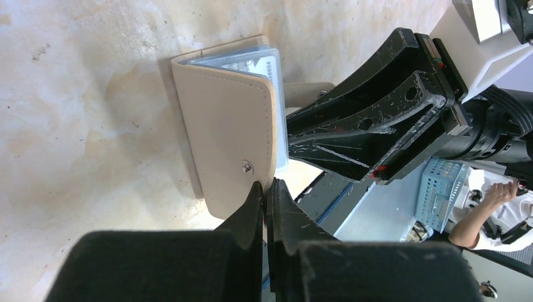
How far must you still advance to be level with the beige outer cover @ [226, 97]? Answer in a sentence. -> In the pointing direction, the distance still to close between the jaws and the beige outer cover @ [226, 97] is 0.9 inches.
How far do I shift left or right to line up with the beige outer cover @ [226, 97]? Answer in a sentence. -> The horizontal offset in the image from the tool tip to the beige outer cover @ [226, 97] is 0.8 inches left.
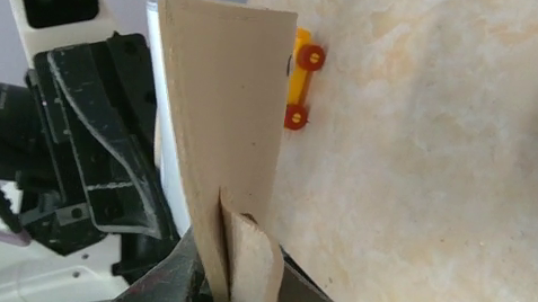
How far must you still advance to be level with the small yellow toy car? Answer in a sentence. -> In the pointing direction, the distance still to close between the jaws and the small yellow toy car is 12.6 inches.
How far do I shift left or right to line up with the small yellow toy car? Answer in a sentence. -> The horizontal offset in the image from the tool tip to the small yellow toy car is 2.9 inches right.
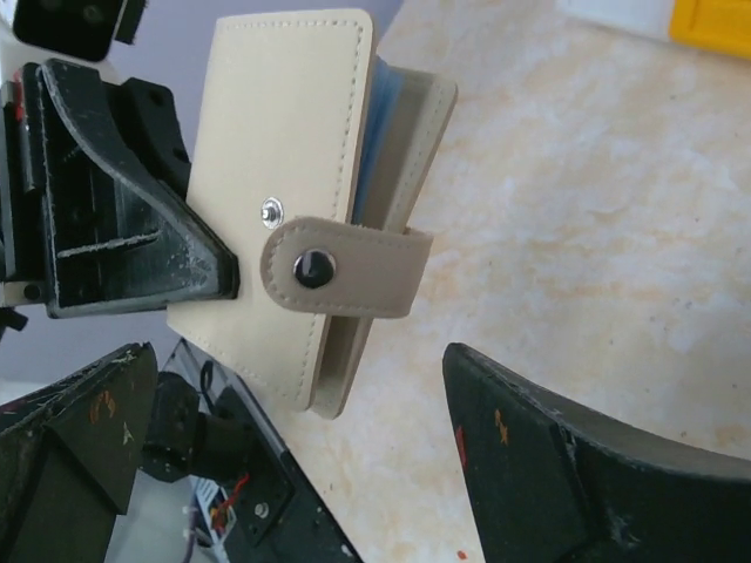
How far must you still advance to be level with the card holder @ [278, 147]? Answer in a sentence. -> In the pointing direction, the distance still to close between the jaws and the card holder @ [278, 147] is 1.4 inches.
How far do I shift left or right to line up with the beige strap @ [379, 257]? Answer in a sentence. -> The horizontal offset in the image from the tool tip to the beige strap @ [379, 257] is 0.8 inches right.
